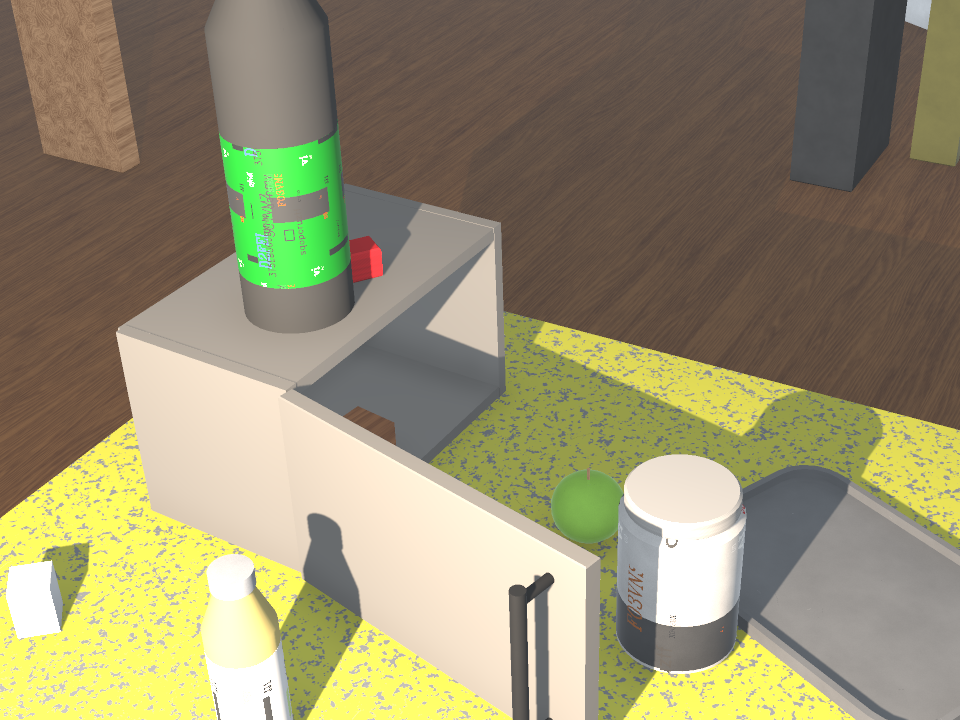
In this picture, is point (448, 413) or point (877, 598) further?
point (448, 413)

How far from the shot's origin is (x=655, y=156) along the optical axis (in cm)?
367.0

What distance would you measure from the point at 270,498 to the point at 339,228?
0.217 m

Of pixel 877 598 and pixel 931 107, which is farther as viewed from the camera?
pixel 931 107

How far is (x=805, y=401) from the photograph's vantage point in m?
1.313

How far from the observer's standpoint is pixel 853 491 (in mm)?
1185

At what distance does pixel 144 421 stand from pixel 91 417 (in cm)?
167.2

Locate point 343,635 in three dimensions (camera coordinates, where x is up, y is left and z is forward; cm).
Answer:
(-20.7, 10.3, 107.3)

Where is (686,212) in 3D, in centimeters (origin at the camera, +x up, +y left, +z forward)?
(35.2, -49.2, 339.8)

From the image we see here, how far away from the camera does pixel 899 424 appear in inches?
50.28

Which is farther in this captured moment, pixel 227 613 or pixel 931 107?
pixel 931 107

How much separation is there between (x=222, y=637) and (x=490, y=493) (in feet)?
1.164

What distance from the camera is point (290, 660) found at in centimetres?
105.3

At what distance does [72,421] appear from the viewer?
274.4cm

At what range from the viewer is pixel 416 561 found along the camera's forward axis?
0.994 meters

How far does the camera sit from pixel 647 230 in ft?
10.916

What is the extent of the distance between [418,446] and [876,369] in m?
1.757
